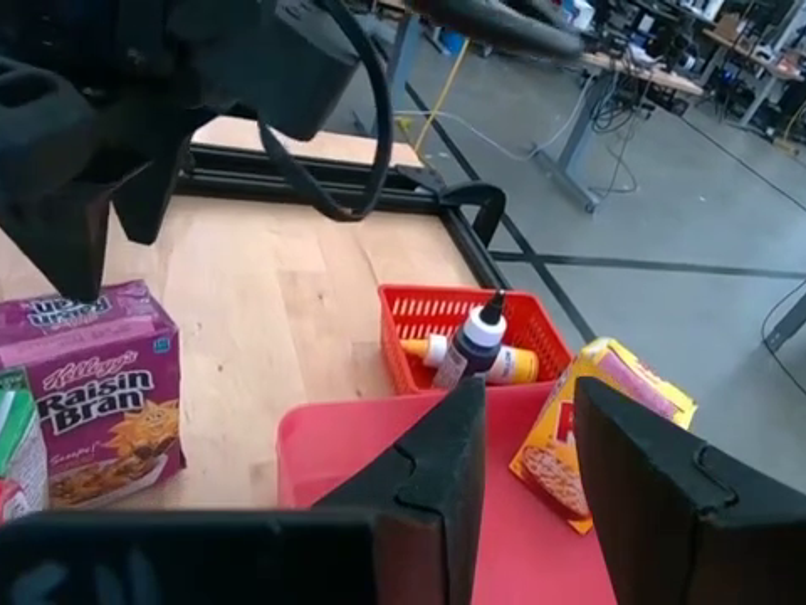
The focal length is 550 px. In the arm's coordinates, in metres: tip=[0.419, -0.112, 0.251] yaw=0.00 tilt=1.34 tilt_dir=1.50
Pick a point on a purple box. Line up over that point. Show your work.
Purple box: pixel (89, 353)
Spot straight below the gripper: below the picture
Gap right in the picture ≈ -0.144 m
Gap up in the picture ≈ 0.099 m
Picture right, in the arm's axes = (cos(yaw), sin(yaw)) = (cos(0.00), sin(0.00)) = (1.000, 0.000)
Picture up, in the arm's axes = (-sin(yaw), cos(yaw)) = (0.000, 1.000)
Move = gap right · picture right + gap up · picture up = -0.144 · (1.000, 0.000) + 0.099 · (0.000, 1.000) = (-0.144, 0.099) m
Goal = tip + move = (0.419, -0.112) + (-0.144, 0.099) = (0.275, -0.013) m
Length of the move = √((-0.144)² + 0.099²) = 0.175 m
Lined up before moving (within 0.02 m)? 0.175 ≥ 0.02, so no
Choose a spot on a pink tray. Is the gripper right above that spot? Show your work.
Pink tray: pixel (541, 565)
Spot straight below the gripper: below the picture
Gap right in the picture ≈ 0.117 m
Gap up in the picture ≈ 0.122 m
Picture right, in the arm's axes = (cos(yaw), sin(yaw)) = (cos(0.00), sin(0.00)) = (1.000, 0.000)
Picture up, in the arm's axes = (-sin(yaw), cos(yaw)) = (0.000, 1.000)
Move = gap right · picture right + gap up · picture up = 0.117 · (1.000, 0.000) + 0.122 · (0.000, 1.000) = (0.117, 0.122) m
Goal = tip + move = (0.419, -0.112) + (0.117, 0.122) = (0.536, 0.010) m
Length of the move = √(0.117² + 0.122²) = 0.169 m
Lined up (within 0.02 m)? 0.169 ≥ 0.02, so no
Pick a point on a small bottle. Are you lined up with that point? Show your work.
Small bottle: pixel (474, 350)
Spot straight below the gripper: below the picture
Gap right in the picture ≈ 0.041 m
Gap up in the picture ≈ 0.218 m
Picture right, in the arm's axes = (cos(yaw), sin(yaw)) = (cos(0.00), sin(0.00)) = (1.000, 0.000)
Picture up, in the arm's axes = (-sin(yaw), cos(yaw)) = (0.000, 1.000)
Move = gap right · picture right + gap up · picture up = 0.041 · (1.000, 0.000) + 0.218 · (0.000, 1.000) = (0.041, 0.218) m
Goal = tip + move = (0.419, -0.112) + (0.041, 0.218) = (0.460, 0.106) m
Length of the move = √(0.041² + 0.218²) = 0.222 m
Lined up (within 0.02 m)? 0.222 ≥ 0.02, so no
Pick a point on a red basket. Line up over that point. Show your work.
Red basket: pixel (425, 310)
Spot straight below the gripper: below the picture
Gap right in the picture ≈ 0.008 m
Gap up in the picture ≈ 0.297 m
Picture right, in the arm's axes = (cos(yaw), sin(yaw)) = (cos(0.00), sin(0.00)) = (1.000, 0.000)
Picture up, in the arm's axes = (-sin(yaw), cos(yaw)) = (0.000, 1.000)
Move = gap right · picture right + gap up · picture up = 0.008 · (1.000, 0.000) + 0.297 · (0.000, 1.000) = (0.008, 0.297) m
Goal = tip + move = (0.419, -0.112) + (0.008, 0.297) = (0.427, 0.185) m
Length of the move = √(0.008² + 0.297²) = 0.297 m
Lined up before moving (within 0.02 m)? 0.297 ≥ 0.02, so no
